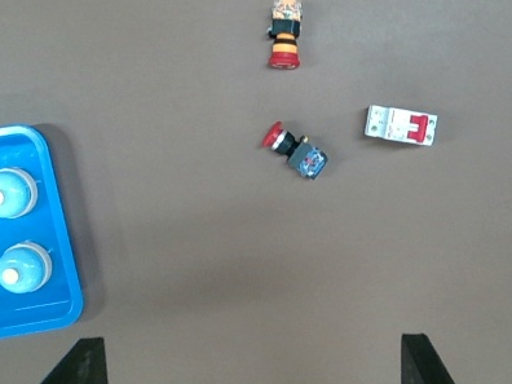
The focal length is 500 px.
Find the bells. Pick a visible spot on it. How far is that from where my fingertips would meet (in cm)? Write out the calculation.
Where the fingertips would meet: pixel (254, 344), depth ≈ 16.4 cm
Bells: pixel (9, 194), depth ≈ 60.8 cm
Forward = object depth - fingertip depth = 60.8 - 16.4 = 44.4 cm
Right of the fingertips ≈ -32.9 cm
Down from the fingertips ≈ -2.0 cm
Distance = √(forward² + right² + down²) = √(44.4² + (-32.9)² + (-2.0)²) = 55.3 cm
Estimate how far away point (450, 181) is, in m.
0.631
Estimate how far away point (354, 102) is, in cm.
62.4
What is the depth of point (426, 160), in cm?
62.9
